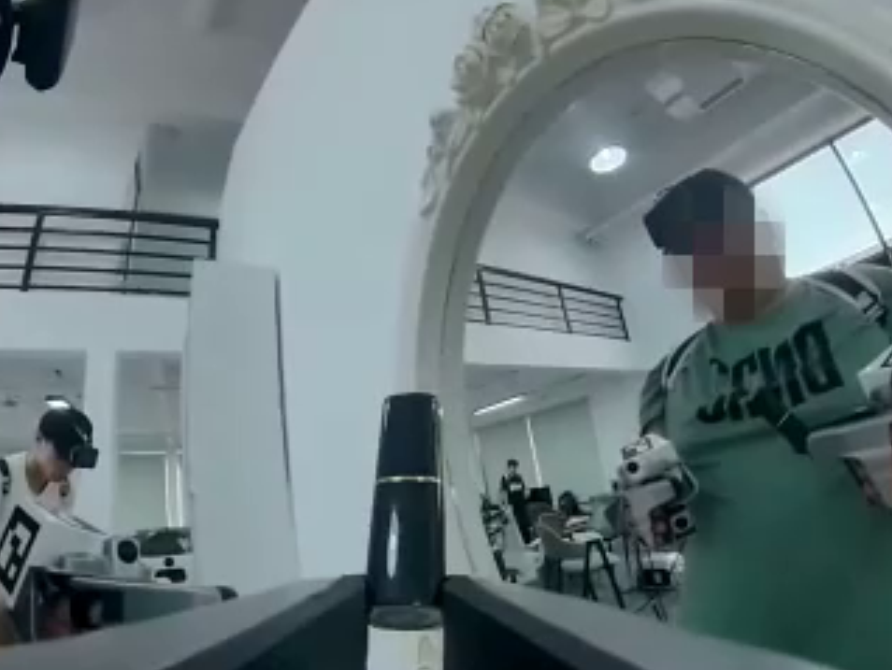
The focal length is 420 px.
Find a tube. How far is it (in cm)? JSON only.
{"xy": [402, 491], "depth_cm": 11.9}
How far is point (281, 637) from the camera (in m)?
0.074
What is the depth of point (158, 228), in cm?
329.4
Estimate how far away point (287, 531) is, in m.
1.011
